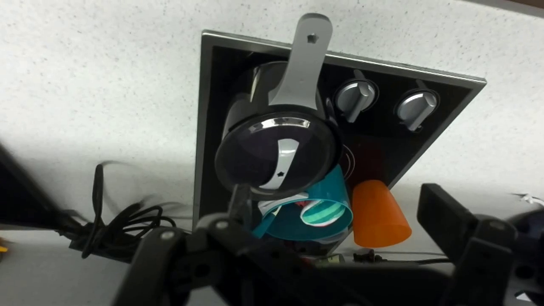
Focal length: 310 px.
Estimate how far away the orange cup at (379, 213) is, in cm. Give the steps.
Actual span ≈ 9.8 cm
Edges: (376, 180), (384, 247)
Span in pixels = √((384 − 376)² + (247 − 180)²) = 67 px
Distance from the camera = focal length × actual span ÷ span in pixels = 310 × 9.8 ÷ 67 = 45.3 cm
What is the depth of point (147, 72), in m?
0.316
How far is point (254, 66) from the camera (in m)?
0.307
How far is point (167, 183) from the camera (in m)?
0.469
